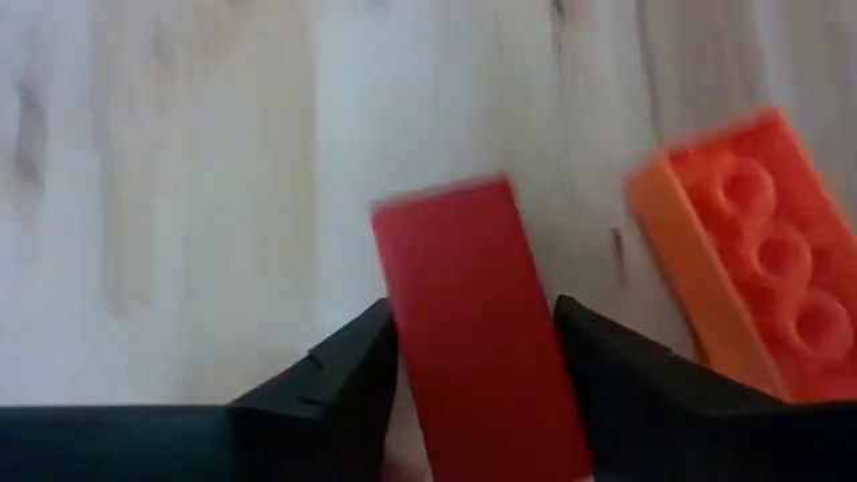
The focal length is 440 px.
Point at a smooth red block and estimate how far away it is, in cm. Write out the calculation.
Position in the image: (477, 335)
Opposite edges: (405, 359), (551, 321)
Apparent span = sqrt((551 - 405)**2 + (359 - 321)**2) = 151 px
Physical span ~ 2.9 cm
Depth = focal length * physical span / apparent span = 440 * 2.9 / 151 = 8.5 cm
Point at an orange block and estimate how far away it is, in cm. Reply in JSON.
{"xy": [751, 236], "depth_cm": 9.7}
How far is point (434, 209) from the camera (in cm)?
8.7
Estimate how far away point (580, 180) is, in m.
0.122
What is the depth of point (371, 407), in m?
0.078
